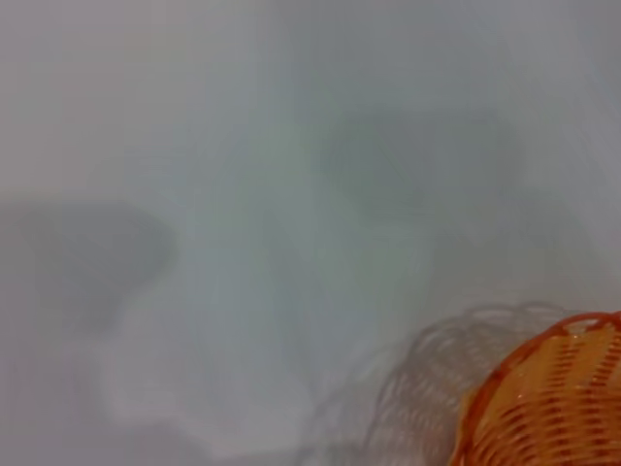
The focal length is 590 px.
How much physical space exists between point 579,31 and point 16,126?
32.2cm

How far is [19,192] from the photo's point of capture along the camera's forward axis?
0.222 metres

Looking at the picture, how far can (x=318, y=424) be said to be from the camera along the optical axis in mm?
237

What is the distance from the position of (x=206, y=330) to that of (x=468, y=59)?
208mm

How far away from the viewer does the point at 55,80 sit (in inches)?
9.41

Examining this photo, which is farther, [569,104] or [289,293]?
[569,104]

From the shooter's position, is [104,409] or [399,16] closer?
[104,409]

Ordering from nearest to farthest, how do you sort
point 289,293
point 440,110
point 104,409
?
point 104,409
point 289,293
point 440,110

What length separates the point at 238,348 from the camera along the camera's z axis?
23.4 cm

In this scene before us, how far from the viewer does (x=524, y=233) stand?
305 millimetres

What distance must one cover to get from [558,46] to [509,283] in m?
0.158

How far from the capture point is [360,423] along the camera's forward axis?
0.244m

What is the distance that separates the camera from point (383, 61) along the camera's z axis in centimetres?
30.4

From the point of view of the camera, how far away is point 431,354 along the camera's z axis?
26.5 centimetres

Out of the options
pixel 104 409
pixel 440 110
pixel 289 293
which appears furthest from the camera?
pixel 440 110

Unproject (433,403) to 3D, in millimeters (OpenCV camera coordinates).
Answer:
(56, 73, 258)

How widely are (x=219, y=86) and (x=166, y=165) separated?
0.153 ft

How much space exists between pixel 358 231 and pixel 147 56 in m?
0.120

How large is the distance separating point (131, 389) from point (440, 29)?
24.3cm

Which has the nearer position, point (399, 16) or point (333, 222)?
point (333, 222)

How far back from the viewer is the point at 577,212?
0.322 m

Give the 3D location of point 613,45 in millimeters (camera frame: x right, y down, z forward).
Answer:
(194, -119, 374)

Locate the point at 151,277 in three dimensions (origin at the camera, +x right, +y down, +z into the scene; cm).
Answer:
(-5.9, 1.6, 23.0)
